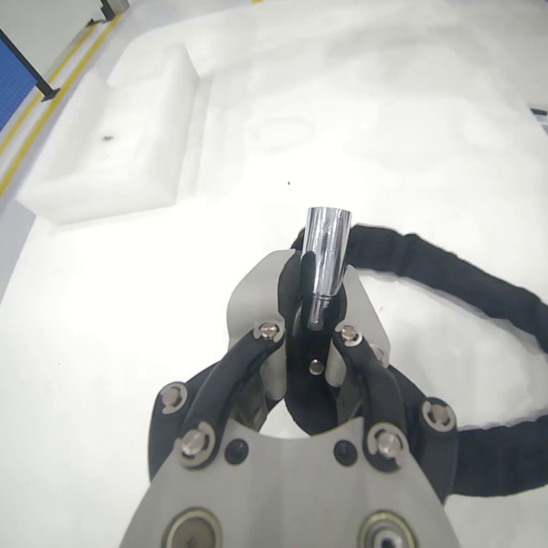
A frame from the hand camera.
- Measure longest side of the cylinder at (328,225). Use mm. Return JSON.
- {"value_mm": 52}
- What's the cylinder at (328,225)'s width? Use mm. Return JSON.
- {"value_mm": 19}
